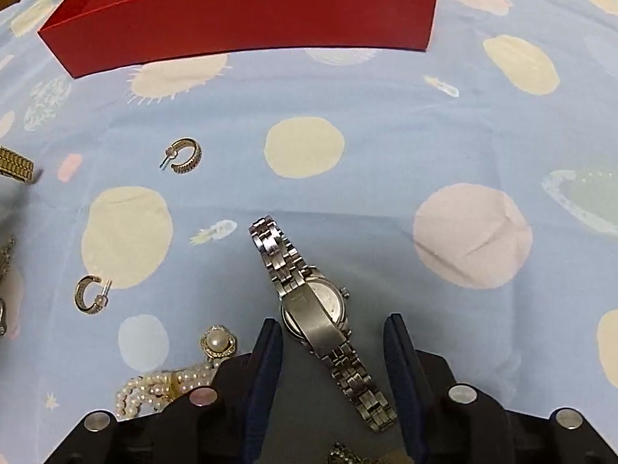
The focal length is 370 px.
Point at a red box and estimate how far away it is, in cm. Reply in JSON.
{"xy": [150, 3], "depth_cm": 14.7}
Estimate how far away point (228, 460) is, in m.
0.06
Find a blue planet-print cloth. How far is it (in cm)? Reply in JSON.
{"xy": [572, 196], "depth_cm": 13.8}
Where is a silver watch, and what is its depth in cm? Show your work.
Pixel: (311, 303)
Edges: (301, 342), (345, 305)
Size in pixels = √((345 - 301)² + (342 - 305)²) = 57 px
Actual size ≈ 2.0 cm
Distance = focal length × actual size / size in pixels = 370 × 2.0 / 57 = 13.0 cm
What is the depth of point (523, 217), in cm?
13.6
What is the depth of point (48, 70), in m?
0.21
